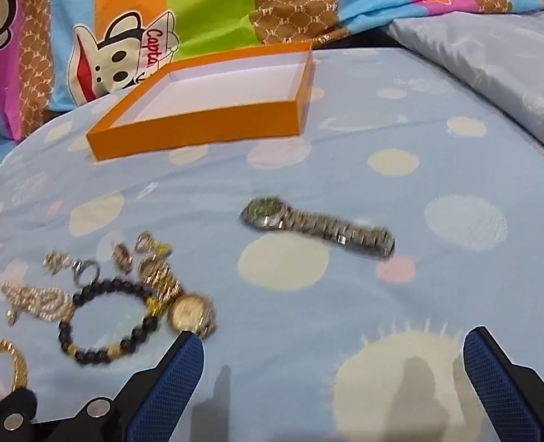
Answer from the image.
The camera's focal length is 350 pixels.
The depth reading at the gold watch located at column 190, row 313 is 15.8 centimetres.
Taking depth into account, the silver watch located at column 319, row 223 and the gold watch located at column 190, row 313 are 8.3 centimetres apart.
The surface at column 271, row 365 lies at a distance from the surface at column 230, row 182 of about 13.8 centimetres.
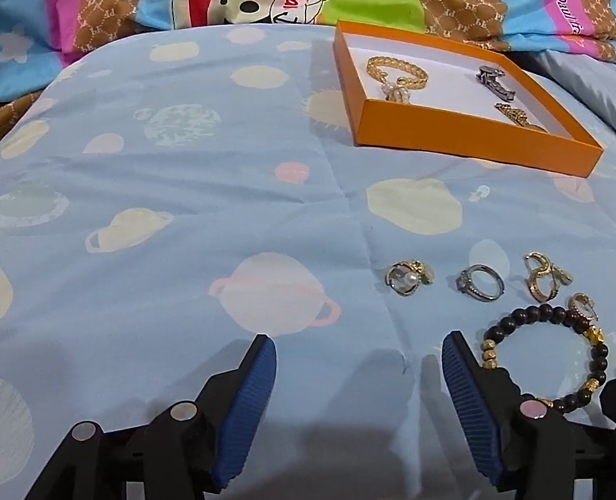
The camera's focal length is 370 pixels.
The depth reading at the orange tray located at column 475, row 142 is 21.6 centimetres.
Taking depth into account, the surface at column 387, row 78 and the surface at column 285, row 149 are 15.3 centimetres apart.
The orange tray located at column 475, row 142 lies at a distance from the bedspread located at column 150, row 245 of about 20.5 centimetres.
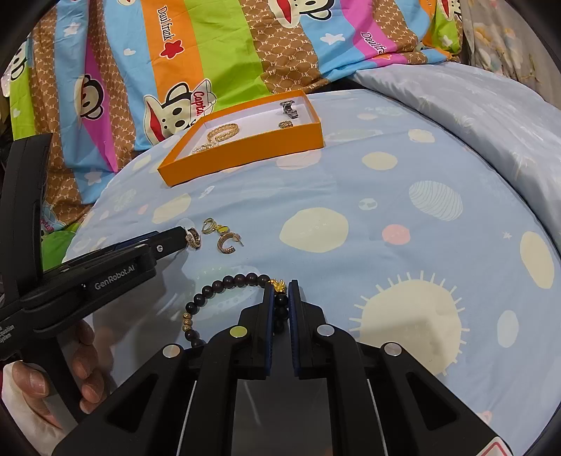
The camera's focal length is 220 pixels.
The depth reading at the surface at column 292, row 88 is 44.0 centimetres.
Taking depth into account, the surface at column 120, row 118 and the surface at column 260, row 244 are 69.4 centimetres apart.
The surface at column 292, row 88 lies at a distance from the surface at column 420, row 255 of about 49.4 centimetres.
